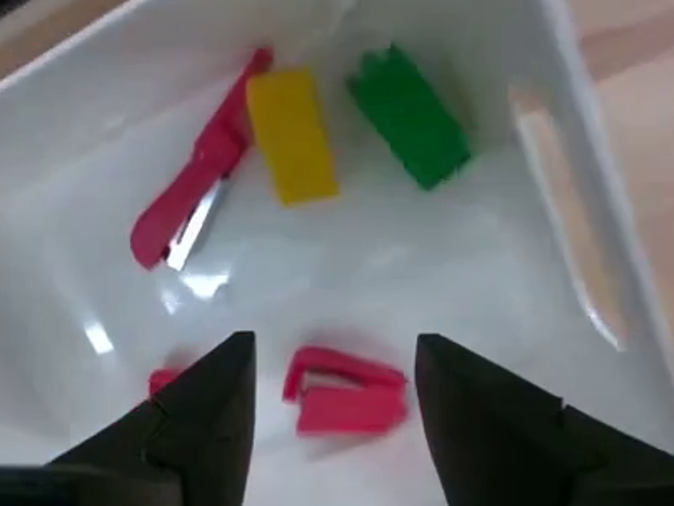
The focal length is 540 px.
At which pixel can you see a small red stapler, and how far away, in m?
(344, 391), 0.180 m

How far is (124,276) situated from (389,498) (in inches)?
5.01

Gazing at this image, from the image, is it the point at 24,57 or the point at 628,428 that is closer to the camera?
the point at 24,57

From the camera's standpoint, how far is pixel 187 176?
0.165 meters

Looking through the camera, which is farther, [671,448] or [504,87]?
[671,448]

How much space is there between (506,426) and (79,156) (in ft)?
0.515

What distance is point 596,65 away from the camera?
0.519ft

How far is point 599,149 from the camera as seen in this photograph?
163 millimetres

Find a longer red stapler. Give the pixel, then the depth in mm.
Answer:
[194, 186], 165 mm

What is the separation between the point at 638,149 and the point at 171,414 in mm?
152

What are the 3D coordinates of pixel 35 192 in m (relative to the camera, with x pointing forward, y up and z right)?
(0.176, 0.021, -0.103)

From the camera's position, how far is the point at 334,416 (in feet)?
0.598

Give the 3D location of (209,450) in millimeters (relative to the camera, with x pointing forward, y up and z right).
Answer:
(67, -25, -16)

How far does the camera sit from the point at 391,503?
20.2 centimetres

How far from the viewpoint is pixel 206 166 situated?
163 mm

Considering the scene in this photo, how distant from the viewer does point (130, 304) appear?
0.185 metres

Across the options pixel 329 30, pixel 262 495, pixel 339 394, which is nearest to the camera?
pixel 329 30

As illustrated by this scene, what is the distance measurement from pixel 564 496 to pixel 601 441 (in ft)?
0.033

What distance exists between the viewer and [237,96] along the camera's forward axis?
16.1cm
